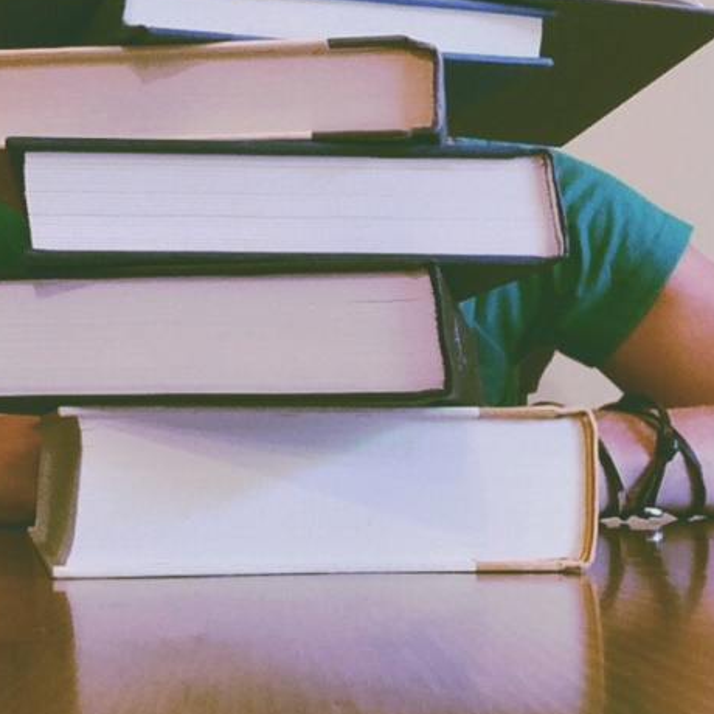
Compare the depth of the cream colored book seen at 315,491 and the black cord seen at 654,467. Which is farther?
My answer is the black cord.

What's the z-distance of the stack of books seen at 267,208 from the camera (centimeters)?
49.1 centimeters from the camera.

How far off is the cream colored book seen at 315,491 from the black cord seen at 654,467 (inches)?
8.0 inches or so.

